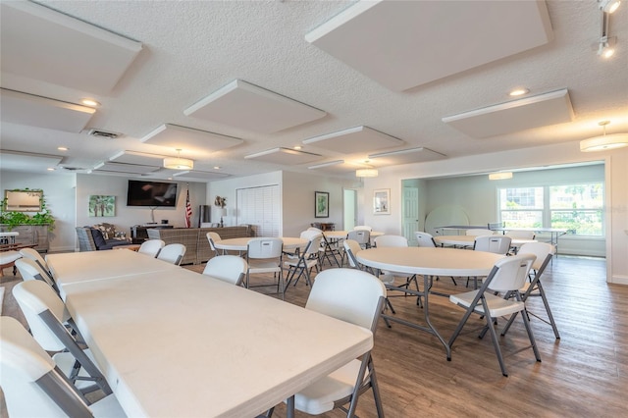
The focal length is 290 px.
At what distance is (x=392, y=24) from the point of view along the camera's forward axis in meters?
1.62

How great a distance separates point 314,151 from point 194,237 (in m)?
3.37

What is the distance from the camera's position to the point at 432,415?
1.64 m

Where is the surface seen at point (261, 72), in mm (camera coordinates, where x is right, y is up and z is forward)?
(-423, 1103, 2307)

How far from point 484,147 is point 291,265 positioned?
13.2 feet

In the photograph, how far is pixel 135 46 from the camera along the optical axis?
1878 mm

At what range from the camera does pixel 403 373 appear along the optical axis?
6.79 ft

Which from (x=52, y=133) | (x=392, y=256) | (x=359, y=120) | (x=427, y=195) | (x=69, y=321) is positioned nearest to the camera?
(x=69, y=321)

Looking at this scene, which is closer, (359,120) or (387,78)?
(387,78)

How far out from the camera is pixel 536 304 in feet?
11.8

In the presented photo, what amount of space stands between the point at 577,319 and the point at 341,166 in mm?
5043

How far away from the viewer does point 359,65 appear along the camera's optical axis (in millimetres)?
2053

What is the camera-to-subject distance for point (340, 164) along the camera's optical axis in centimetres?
671

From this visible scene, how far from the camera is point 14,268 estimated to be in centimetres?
532

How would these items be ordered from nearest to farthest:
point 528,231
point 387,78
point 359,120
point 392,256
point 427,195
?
point 387,78
point 392,256
point 359,120
point 528,231
point 427,195

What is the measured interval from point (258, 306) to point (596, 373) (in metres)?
2.51

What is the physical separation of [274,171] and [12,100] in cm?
553

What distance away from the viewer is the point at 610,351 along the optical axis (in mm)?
2352

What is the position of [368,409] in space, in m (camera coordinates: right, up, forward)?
(0.32, -1.19, 1.70)

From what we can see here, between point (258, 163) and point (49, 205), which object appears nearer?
point (258, 163)

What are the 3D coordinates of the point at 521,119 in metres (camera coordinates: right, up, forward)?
(2.39, 1.03, 3.29)

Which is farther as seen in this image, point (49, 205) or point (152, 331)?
point (49, 205)

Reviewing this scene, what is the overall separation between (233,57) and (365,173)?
163 inches
